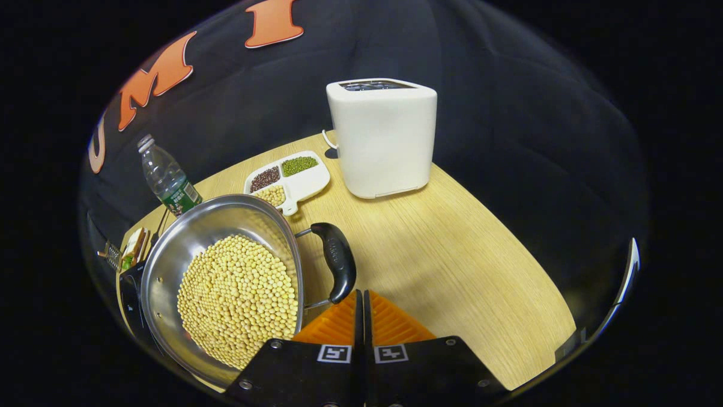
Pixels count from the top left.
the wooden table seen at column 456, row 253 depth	17.9 centimeters
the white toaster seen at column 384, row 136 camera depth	18.2 centimeters
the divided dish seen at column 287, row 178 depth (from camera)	29.9 centimeters
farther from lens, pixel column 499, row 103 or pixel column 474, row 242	pixel column 499, row 103
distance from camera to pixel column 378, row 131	17.7 centimeters
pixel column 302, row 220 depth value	24.8 centimeters
